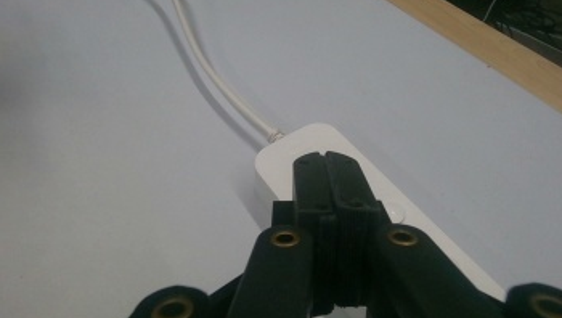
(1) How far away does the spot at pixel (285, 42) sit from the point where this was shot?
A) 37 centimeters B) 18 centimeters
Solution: A)
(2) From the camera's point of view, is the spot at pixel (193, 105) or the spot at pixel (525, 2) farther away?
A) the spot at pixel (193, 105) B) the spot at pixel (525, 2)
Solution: B)
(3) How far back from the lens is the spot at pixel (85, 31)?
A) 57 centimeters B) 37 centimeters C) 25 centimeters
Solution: B)
